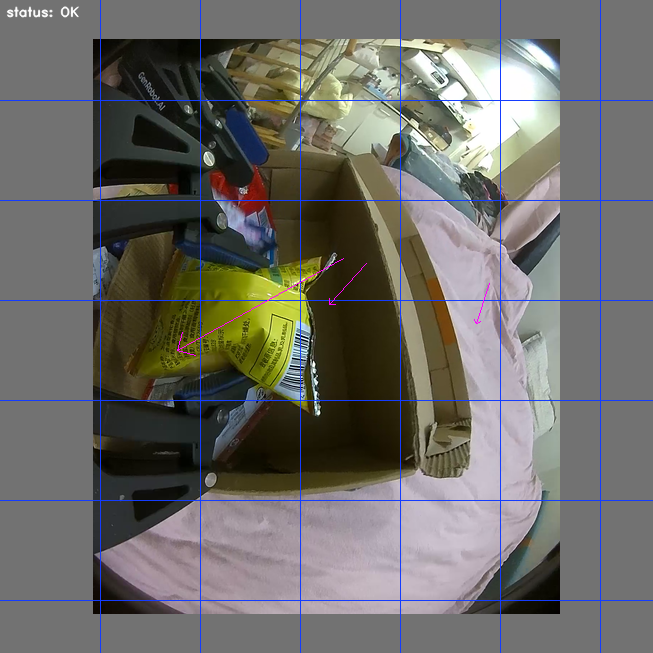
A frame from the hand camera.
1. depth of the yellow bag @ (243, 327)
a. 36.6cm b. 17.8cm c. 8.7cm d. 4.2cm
c.
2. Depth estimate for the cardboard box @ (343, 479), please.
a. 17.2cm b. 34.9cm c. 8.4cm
c.
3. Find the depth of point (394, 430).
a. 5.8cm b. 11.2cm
b.
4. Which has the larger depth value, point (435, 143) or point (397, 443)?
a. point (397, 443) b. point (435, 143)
b.
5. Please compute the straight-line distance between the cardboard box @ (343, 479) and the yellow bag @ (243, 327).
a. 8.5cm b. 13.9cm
a.
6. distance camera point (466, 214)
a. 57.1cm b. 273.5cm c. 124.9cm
a.
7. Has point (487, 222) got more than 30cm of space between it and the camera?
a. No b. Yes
b.
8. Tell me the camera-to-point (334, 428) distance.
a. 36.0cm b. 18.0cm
b.
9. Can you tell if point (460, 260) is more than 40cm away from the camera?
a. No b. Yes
b.
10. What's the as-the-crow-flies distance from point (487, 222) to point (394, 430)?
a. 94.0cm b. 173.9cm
a.
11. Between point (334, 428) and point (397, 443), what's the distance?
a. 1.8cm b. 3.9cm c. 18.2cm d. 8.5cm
d.
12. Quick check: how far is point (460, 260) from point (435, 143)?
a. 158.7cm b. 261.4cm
b.
